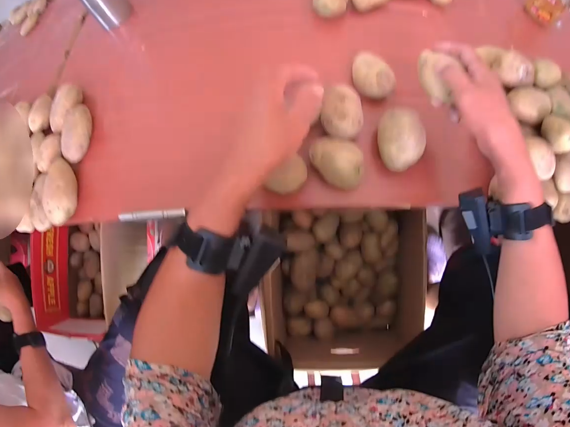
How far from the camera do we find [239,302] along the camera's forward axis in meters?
0.303

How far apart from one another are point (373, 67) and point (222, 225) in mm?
267

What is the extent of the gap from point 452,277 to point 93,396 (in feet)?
2.171

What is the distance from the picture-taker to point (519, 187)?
21.6cm

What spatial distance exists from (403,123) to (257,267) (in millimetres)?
223

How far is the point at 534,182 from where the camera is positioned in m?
0.212

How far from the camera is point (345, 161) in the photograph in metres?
0.325

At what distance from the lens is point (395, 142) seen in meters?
0.324

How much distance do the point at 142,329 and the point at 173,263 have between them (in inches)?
3.07

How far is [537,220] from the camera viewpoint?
8.37 inches

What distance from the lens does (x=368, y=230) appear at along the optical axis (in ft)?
1.976

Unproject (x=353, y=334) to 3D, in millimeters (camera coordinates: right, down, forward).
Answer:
(149, 270, 633)

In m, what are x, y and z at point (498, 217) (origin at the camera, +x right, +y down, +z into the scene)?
(0.213, 0.001, 0.253)

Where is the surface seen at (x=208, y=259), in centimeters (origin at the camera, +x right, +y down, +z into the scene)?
(-6.5, 3.8, 25.0)

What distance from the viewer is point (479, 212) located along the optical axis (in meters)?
0.267

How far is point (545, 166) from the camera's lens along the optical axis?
0.266 m
